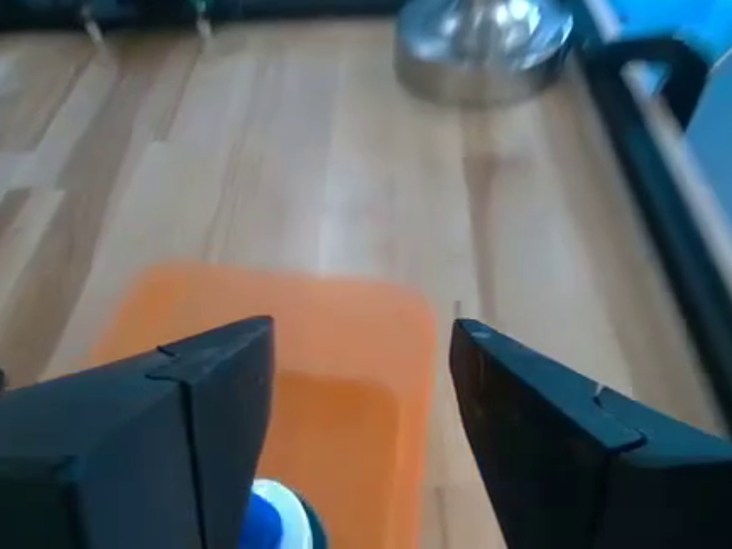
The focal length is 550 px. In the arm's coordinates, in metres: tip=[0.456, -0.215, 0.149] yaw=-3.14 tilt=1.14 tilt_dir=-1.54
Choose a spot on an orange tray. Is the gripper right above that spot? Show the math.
Orange tray: at (354, 328)
Spot straight below the gripper: below the picture
Error right in the picture ≈ -0.002 m
Error up in the picture ≈ 0.106 m
Picture right, in the arm's axes = (cos(yaw), sin(yaw)) = (cos(-3.14), sin(-3.14)) = (-1.000, -0.002)
Picture up, in the arm's axes = (-sin(yaw), cos(yaw)) = (0.002, -1.000)
Move = error right × picture right + error up × picture up = -0.002 × (-1.000, -0.002) + 0.106 × (0.002, -1.000) = (0.002, -0.106) m
New position = tip + move = (0.456, -0.215) + (0.002, -0.106) = (0.458, -0.321) m
Distance to move = √(0.002² + (-0.106)²) = 0.106 m
Lined up (within 0.02 m)? 0.106 ≥ 0.02, so no
